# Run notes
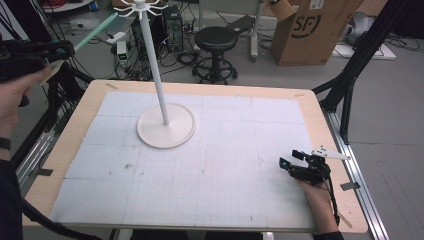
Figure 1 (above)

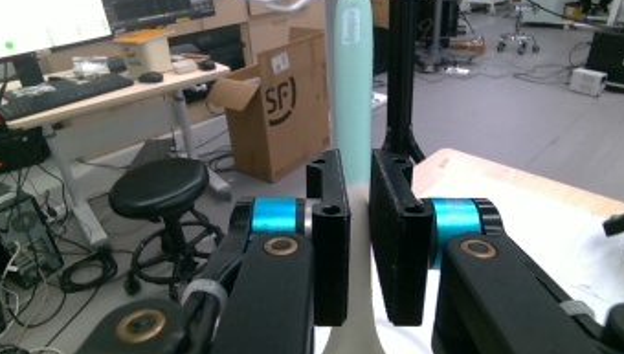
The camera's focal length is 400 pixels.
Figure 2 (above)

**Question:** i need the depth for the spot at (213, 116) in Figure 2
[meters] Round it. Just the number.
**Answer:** 2.9

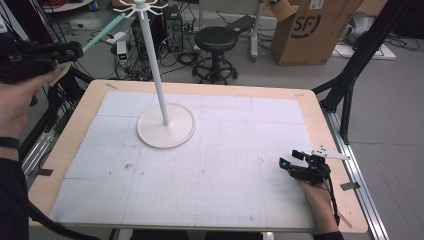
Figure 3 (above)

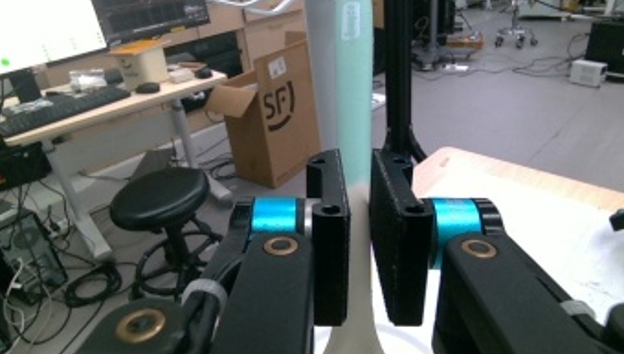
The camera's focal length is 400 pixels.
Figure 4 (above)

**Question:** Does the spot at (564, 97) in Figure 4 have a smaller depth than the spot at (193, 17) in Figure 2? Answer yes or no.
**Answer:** no

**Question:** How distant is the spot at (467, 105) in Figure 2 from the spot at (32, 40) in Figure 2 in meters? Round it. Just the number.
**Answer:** 2.6

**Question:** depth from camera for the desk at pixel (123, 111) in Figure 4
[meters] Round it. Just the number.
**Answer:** 1.4

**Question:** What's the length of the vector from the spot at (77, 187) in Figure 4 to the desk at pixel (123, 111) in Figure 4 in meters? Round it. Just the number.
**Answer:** 1.1

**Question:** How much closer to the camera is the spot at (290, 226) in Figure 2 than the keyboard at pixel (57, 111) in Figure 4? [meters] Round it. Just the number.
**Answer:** 1.3

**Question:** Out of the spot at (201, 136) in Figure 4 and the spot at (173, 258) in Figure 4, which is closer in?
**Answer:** spot at (173, 258) in Figure 4

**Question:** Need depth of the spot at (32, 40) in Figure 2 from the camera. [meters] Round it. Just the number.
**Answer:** 1.4

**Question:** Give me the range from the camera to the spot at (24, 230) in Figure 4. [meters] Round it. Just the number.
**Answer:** 1.4

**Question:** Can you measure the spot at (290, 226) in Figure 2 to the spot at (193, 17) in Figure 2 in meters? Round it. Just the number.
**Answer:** 2.0

